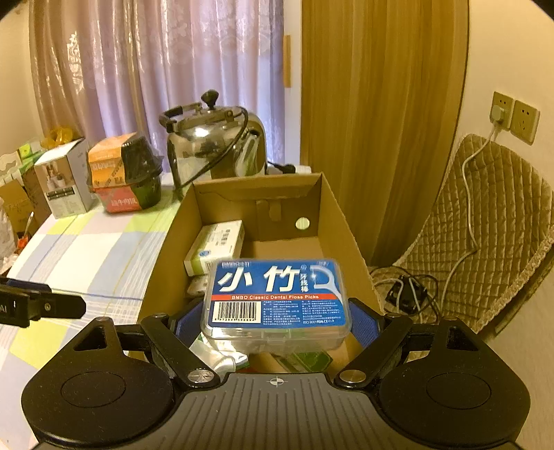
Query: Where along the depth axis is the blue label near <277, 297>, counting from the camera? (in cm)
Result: about 12.1 cm
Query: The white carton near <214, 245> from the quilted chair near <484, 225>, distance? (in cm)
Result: about 60.5 cm
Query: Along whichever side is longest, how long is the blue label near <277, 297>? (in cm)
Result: about 6.5 cm
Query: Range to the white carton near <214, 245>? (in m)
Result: about 0.363 m
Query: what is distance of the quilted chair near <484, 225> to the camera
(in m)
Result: about 0.478 m
